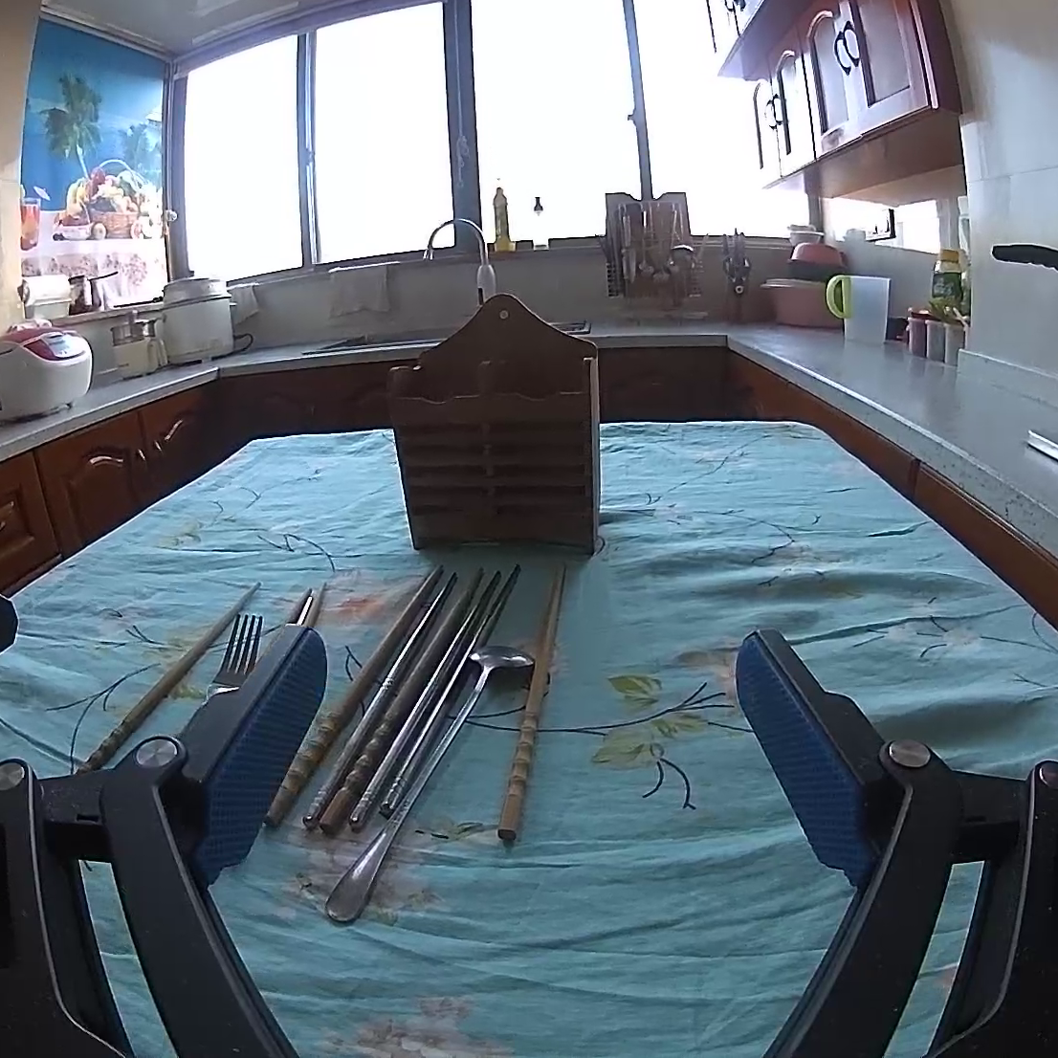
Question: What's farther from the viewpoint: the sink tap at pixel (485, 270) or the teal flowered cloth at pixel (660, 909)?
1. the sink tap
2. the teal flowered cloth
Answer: 1

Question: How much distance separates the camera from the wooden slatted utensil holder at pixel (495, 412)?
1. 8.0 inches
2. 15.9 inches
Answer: 2

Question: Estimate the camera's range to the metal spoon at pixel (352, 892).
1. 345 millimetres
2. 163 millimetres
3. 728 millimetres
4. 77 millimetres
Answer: 2

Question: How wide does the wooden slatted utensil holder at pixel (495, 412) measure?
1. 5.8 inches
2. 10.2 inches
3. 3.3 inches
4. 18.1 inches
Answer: 1

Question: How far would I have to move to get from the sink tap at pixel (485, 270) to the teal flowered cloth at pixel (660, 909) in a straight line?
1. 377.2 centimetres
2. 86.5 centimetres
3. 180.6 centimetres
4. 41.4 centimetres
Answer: 3

